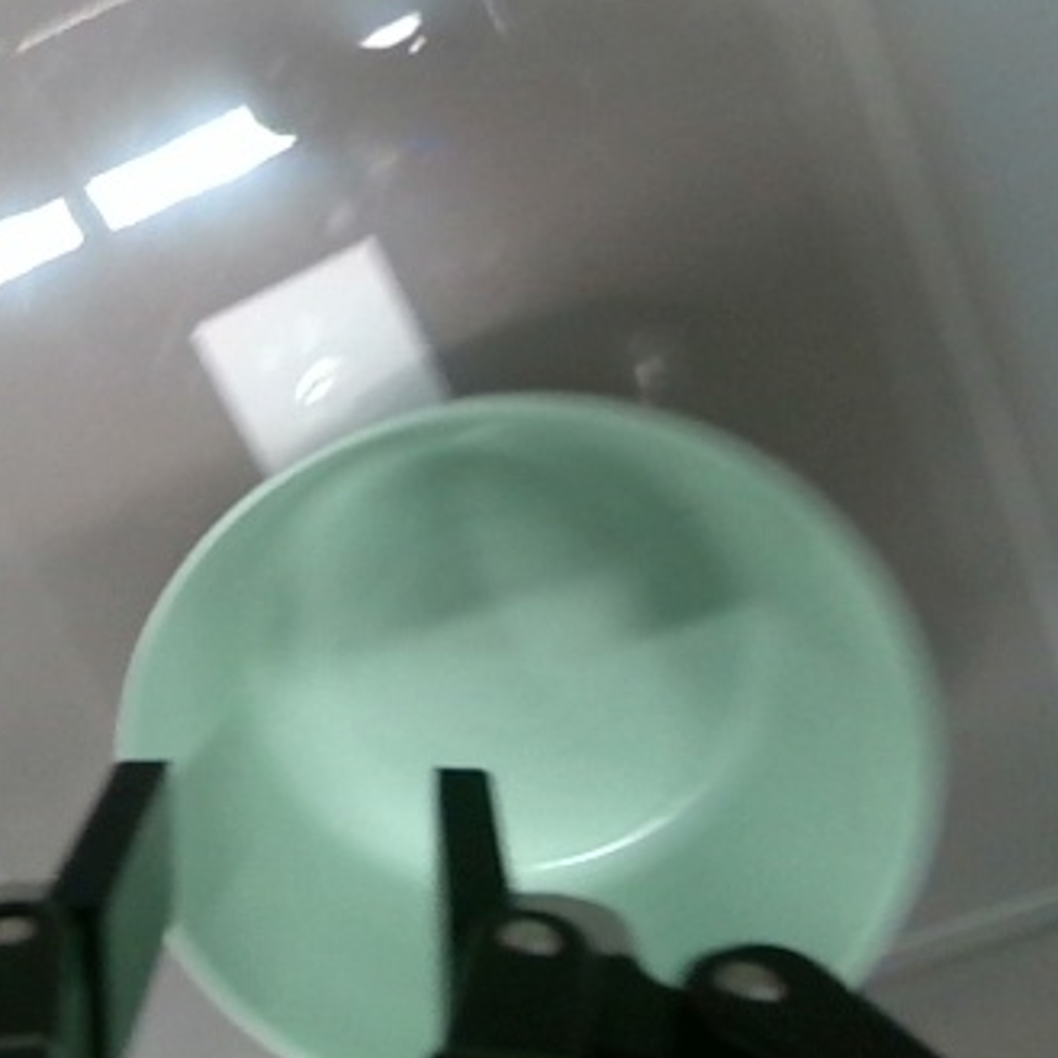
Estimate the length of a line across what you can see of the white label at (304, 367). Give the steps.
Actual size: about 3.7 cm
Edges: (227, 406), (413, 313)
Size in the image = sqrt((413 - 227)^2 + (406 - 313)^2) = 208 px
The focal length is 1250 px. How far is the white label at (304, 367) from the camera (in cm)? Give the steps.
Depth = focal length * actual size / size in the image = 1250 * 3.7 / 208 = 22.2 cm
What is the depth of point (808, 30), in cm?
20.1
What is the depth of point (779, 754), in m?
0.21
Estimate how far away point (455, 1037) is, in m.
0.10
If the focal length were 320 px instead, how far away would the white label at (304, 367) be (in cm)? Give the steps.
Depth = focal length * actual size / size in the image = 320 * 3.7 / 208 = 5.7 cm
